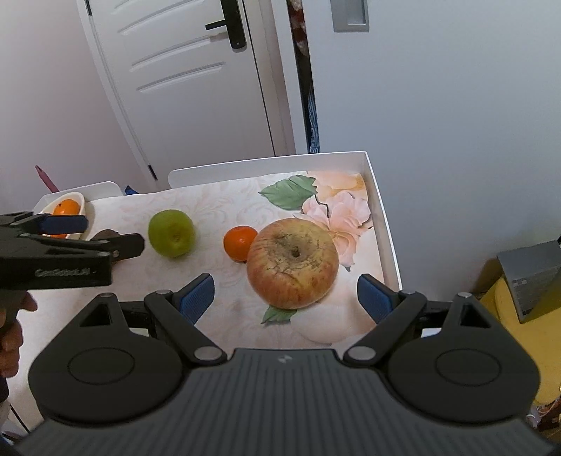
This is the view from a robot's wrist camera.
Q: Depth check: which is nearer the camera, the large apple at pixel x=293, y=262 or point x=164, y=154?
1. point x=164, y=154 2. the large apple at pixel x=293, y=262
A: 2
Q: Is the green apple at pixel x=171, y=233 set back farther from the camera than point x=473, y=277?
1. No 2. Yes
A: 1
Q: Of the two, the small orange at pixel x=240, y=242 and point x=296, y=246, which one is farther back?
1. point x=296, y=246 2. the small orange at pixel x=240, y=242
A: 2
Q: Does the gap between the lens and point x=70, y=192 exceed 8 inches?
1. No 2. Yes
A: 2
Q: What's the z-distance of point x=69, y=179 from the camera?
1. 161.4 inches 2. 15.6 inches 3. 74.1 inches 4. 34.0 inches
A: 4
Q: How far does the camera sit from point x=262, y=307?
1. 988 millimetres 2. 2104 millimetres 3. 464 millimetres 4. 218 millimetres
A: 4
